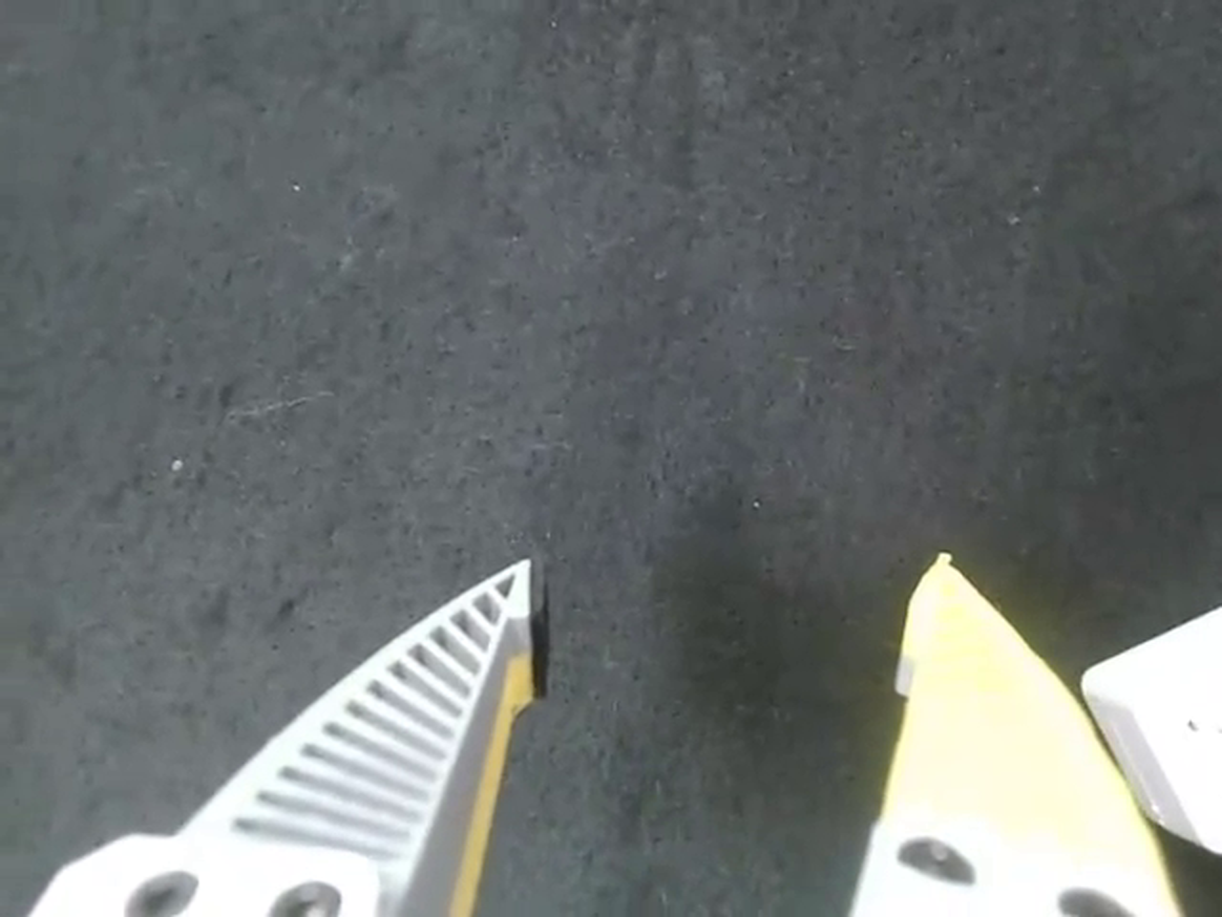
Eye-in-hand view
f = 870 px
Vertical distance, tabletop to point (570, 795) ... 0.0 cm.
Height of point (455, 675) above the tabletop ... 6.1 cm.
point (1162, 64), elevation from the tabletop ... 0.0 cm.
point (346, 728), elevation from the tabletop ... 7.0 cm.
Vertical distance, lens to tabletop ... 16.4 cm.
